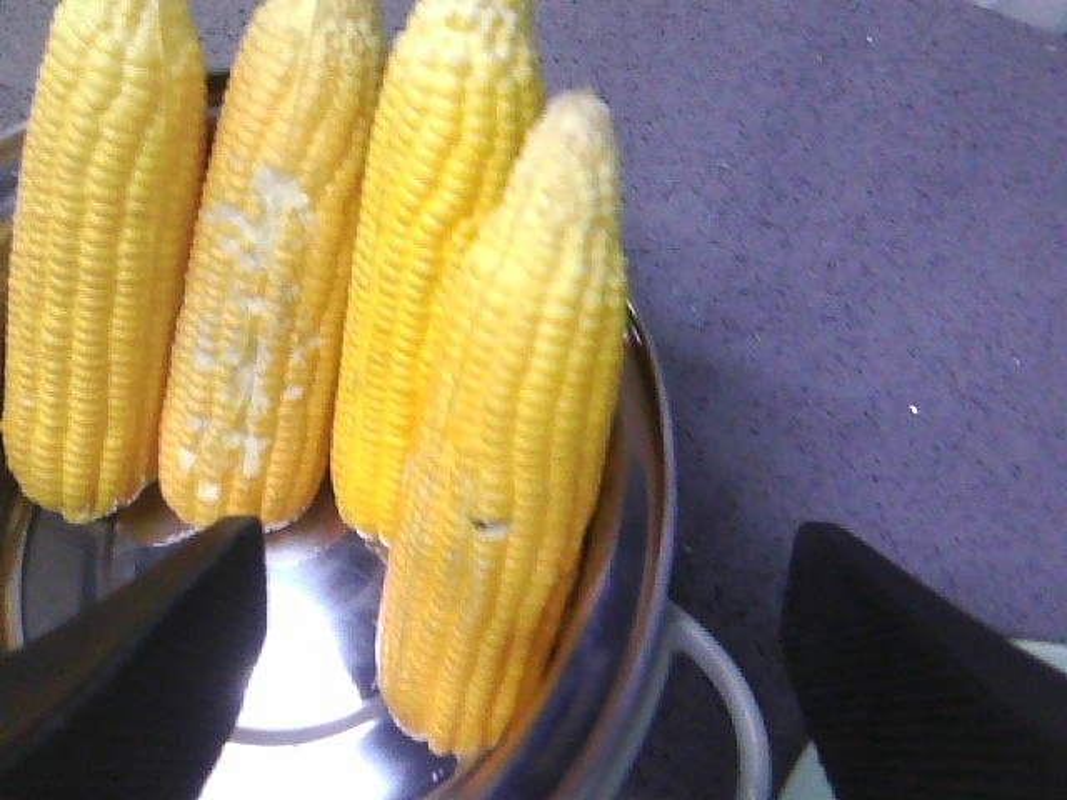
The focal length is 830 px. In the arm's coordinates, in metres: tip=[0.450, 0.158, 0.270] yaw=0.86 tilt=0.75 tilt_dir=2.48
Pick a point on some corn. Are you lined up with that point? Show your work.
Corn: pixel (257, 340)
Where the gripper would land if lowered straight down: (544, 635)
Offset right in the picture ≈ -0.080 m
Offset up in the picture ≈ 0.078 m
Picture right, in the arm's axes = (cos(yaw), sin(yaw)) = (cos(0.86), sin(0.86)) = (0.652, 0.758)
Picture up, in the arm's axes = (-sin(yaw), cos(yaw)) = (-0.758, 0.652)
Move = offset right · picture right + offset up · picture up = -0.080 · (0.652, 0.758) + 0.078 · (-0.758, 0.652) = (-0.111, -0.010) m
Goal = tip + move = (0.450, 0.158) + (-0.111, -0.010) = (0.339, 0.148) m
Distance to move = √((-0.111)² + (-0.010)²) = 0.111 m
Lined up (within 0.02 m)? 0.111 ≥ 0.02, so no
